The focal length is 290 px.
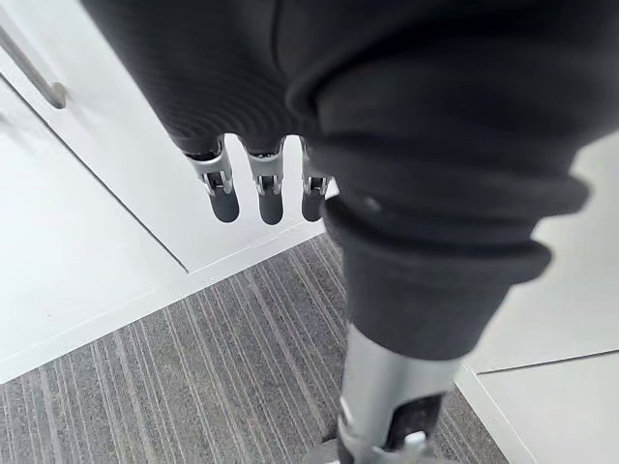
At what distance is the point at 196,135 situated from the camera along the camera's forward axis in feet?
0.317

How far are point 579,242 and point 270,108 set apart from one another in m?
0.247

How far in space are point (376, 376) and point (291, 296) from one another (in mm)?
534

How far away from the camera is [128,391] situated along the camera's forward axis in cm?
53.1

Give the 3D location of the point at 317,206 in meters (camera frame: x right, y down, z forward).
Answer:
(-0.001, -0.020, 0.174)

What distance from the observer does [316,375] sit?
54.7 cm

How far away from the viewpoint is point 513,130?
4.9 centimetres

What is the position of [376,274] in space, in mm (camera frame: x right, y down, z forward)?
(13, 8, 68)

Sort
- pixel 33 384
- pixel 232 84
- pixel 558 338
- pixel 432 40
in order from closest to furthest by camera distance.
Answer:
pixel 432 40, pixel 232 84, pixel 558 338, pixel 33 384

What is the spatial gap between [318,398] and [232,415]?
155 millimetres

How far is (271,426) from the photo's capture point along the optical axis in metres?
0.513

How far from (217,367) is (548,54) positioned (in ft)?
2.021

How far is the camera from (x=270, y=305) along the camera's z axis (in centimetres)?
60.0

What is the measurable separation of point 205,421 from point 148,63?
0.600 m

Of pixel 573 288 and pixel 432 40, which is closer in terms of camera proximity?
pixel 432 40

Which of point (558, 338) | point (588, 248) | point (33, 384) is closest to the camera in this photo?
point (588, 248)

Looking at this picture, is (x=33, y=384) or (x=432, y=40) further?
(x=33, y=384)

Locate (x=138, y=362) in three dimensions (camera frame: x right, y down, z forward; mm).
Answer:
(-340, 229, 551)

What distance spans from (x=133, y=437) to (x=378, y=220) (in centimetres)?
65.2

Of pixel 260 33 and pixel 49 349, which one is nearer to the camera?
pixel 260 33

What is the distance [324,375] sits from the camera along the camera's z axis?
547 millimetres

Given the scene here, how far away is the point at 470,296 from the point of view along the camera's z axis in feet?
0.210

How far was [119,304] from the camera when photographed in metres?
0.539
